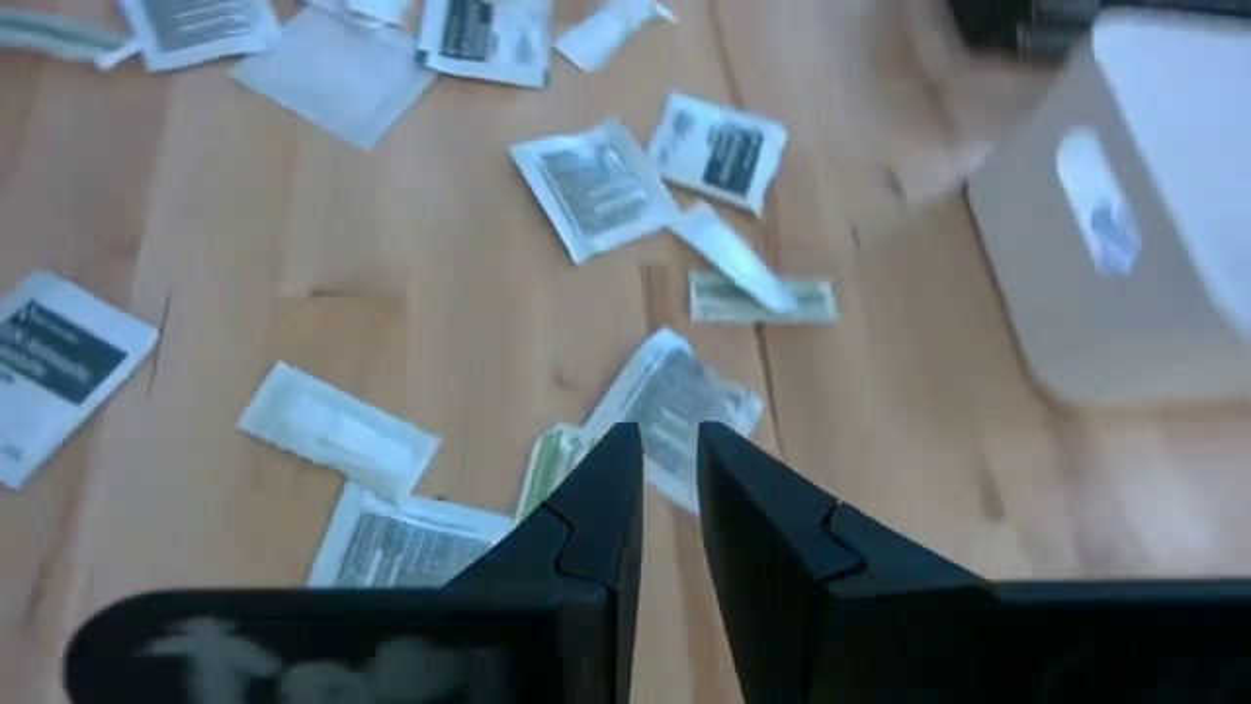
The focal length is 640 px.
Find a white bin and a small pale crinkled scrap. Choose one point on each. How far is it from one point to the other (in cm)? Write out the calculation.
White bin: at (1109, 192), depth ≈ 23.8 cm
Small pale crinkled scrap: at (309, 419), depth ≈ 20.7 cm
Gap in the image plane ≈ 29.7 cm
Depth gap = 23.8 - 20.7 = 3.1 cm
Distance = √(gap in the image plane² + depth gap²) = √(29.7² + 3.1²) = 29.9 cm
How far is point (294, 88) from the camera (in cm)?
25.4
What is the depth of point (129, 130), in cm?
23.4
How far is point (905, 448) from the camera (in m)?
0.244
